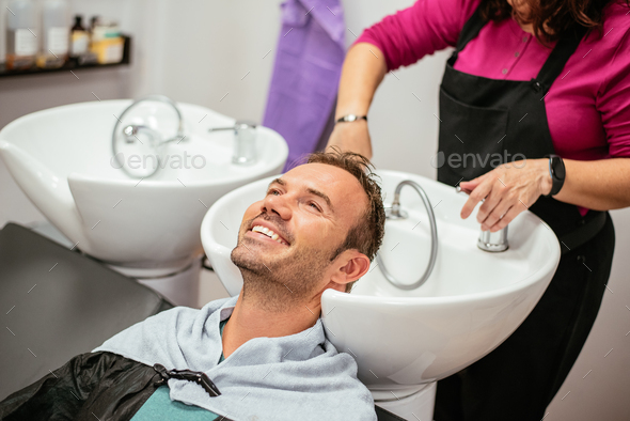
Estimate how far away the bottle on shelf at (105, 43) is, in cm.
217.6
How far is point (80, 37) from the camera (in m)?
2.057
